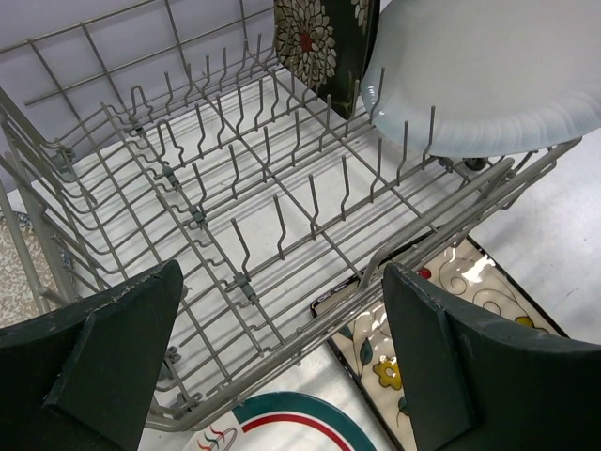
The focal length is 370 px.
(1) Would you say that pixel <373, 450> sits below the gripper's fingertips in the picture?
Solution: yes
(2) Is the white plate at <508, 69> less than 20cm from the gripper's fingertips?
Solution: no
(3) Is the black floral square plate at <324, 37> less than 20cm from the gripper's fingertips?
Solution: no
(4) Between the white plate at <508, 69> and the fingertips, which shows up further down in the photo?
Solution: the fingertips
